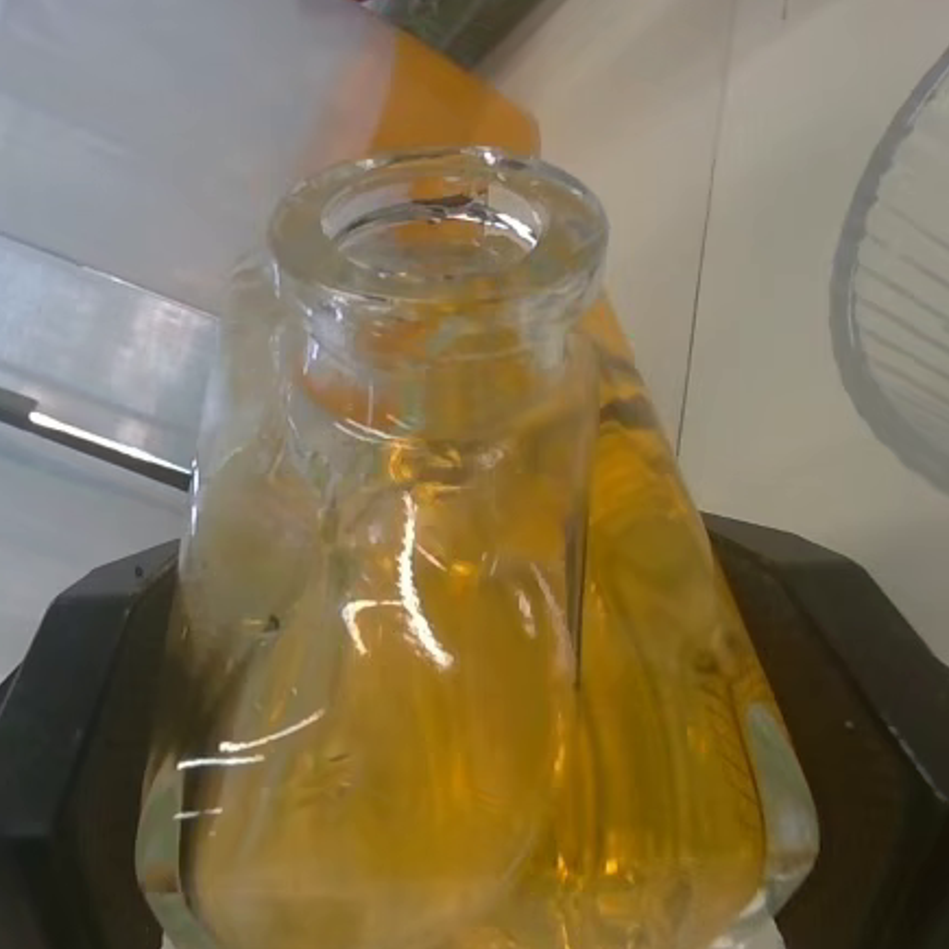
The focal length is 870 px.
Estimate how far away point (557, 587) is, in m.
0.070
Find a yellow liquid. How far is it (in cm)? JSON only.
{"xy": [299, 845], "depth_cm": 6.2}
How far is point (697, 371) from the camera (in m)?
0.249
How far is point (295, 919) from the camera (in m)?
0.063
